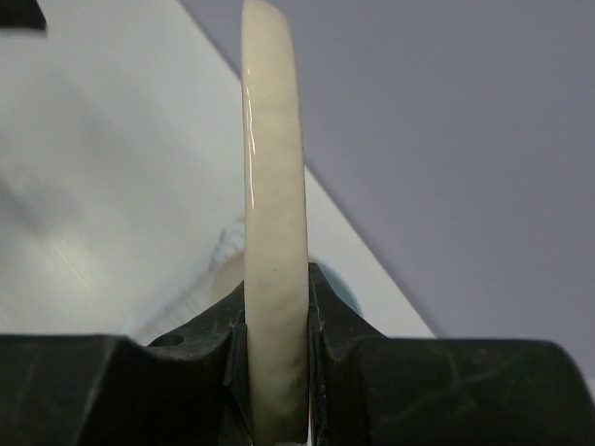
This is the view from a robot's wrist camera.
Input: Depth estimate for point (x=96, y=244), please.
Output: About 51 centimetres
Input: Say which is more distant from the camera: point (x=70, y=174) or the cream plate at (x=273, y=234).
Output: Point (x=70, y=174)
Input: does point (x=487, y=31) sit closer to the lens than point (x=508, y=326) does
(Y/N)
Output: Y
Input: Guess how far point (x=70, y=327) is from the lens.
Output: About 46 centimetres
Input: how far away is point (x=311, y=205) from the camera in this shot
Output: About 69 centimetres
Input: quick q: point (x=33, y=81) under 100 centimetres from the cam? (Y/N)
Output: Y
